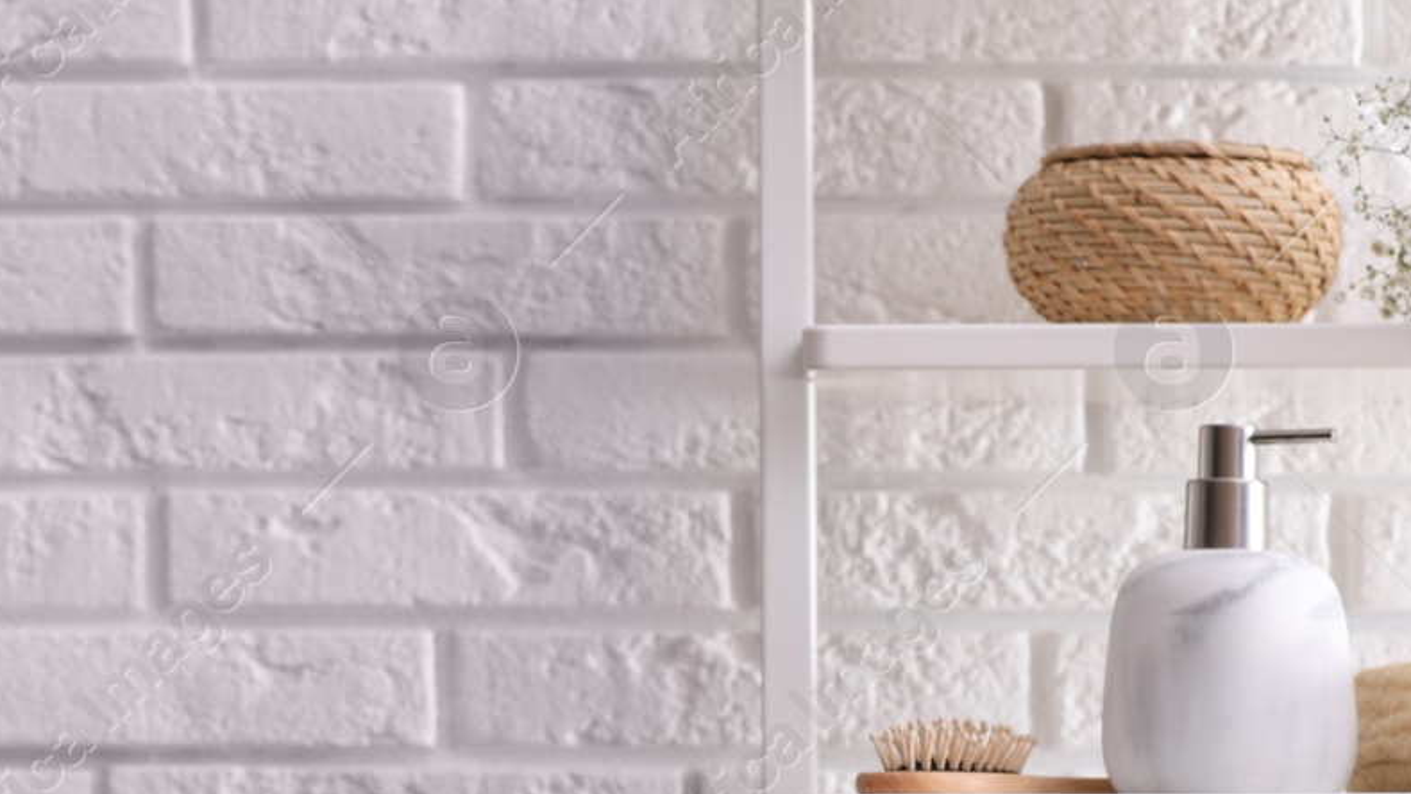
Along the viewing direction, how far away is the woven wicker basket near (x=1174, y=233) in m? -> approx. 1.43 m
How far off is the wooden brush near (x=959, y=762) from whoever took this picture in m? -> approx. 1.44 m
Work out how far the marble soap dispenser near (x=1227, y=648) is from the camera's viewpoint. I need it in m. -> approx. 1.41 m
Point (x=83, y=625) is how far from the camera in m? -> approx. 1.60 m
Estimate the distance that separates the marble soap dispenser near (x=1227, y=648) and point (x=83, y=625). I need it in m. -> approx. 0.63 m
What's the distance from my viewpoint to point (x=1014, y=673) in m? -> approx. 1.59 m
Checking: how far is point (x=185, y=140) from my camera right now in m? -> approx. 1.61 m
